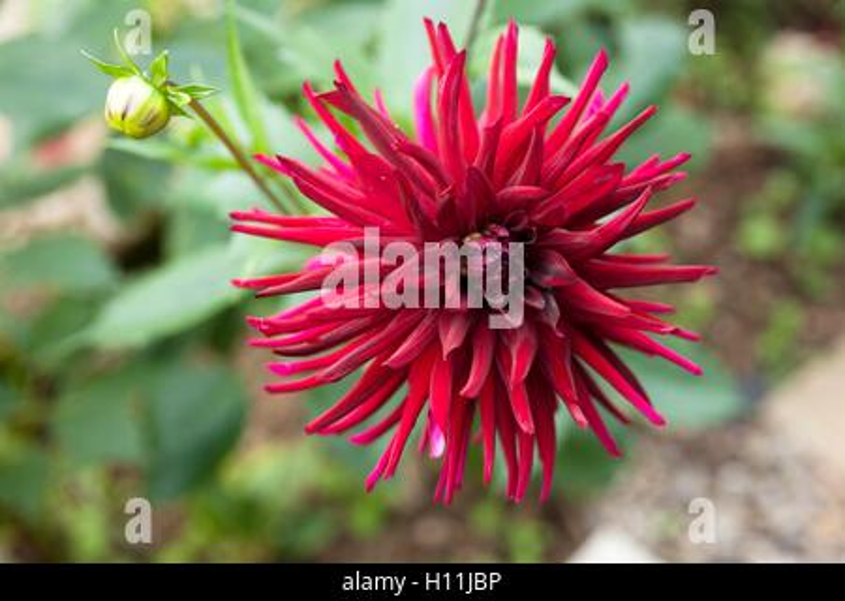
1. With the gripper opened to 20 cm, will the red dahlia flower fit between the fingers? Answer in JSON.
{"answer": true}
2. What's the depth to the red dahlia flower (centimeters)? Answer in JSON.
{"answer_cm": 37.4}
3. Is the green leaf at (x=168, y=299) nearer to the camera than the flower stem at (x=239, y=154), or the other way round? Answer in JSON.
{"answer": "flower stem"}
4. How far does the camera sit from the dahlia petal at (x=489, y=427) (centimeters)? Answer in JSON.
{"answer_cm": 37.9}
